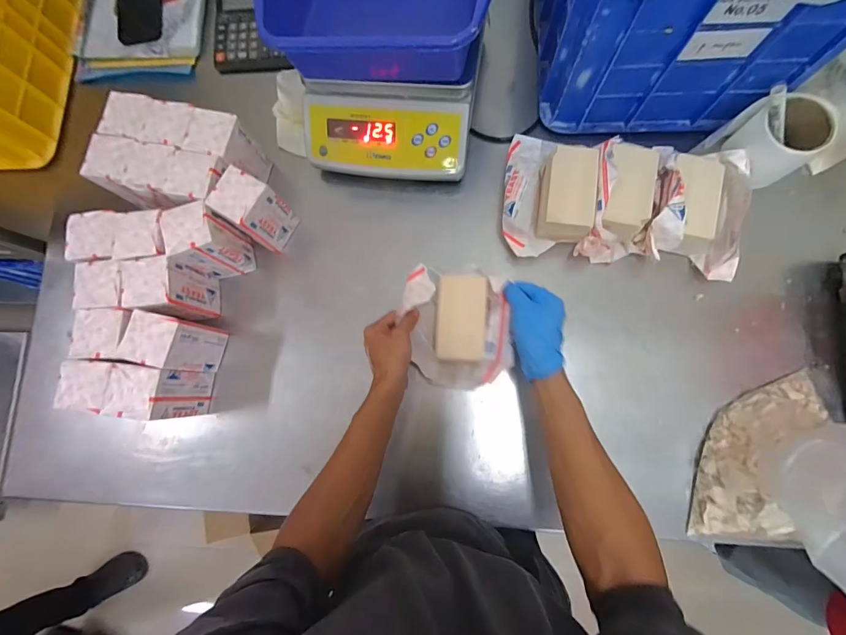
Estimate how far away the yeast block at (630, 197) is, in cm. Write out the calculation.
Edge pixels: (637, 145), (623, 241)
True size ≈ 13.8 cm
Size in pixels = sqrt((637 - 623)^2 + (241 - 145)^2) = 97 px
Focal length ≈ 390 px
Distance from the camera = focal length * true size / size in pixels = 390 * 13.8 / 97 = 55.5 cm
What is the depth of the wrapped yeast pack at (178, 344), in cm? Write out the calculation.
Edge pixels: (123, 333), (223, 356)
True size ≈ 14.6 cm
Size in pixels = sqrt((223 - 123)^2 + (356 - 333)^2) = 103 px
Distance from the camera = focal length * true size / size in pixels = 390 * 14.6 / 103 = 55.3 cm
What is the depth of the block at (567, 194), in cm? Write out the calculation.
Edge pixels: (572, 145), (562, 242)
True size ≈ 14.1 cm
Size in pixels = sqrt((572 - 562)^2 + (242 - 145)^2) = 98 px
Distance from the camera = focal length * true size / size in pixels = 390 * 14.1 / 98 = 56.1 cm
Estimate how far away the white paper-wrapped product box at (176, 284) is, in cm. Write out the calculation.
Edge pixels: (120, 277), (220, 295)
True size ≈ 14.8 cm
Size in pixels = sqrt((220 - 120)^2 + (295 - 277)^2) = 102 px
Distance from the camera = focal length * true size / size in pixels = 390 * 14.8 / 102 = 56.6 cm
